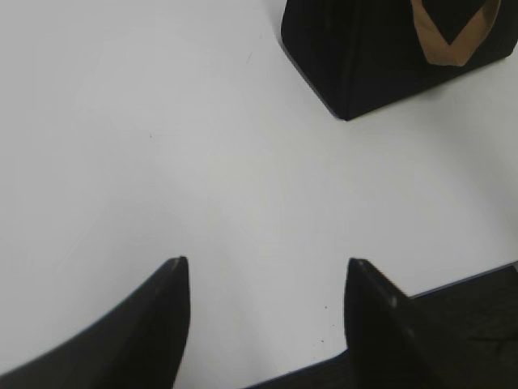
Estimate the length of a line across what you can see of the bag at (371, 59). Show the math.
True span ≈ 23.1 cm
Edges: (293, 59), (496, 59)
Span in pixels = 496 − 293 = 203 px
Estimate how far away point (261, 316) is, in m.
0.324
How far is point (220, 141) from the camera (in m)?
0.418
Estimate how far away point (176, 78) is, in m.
0.468
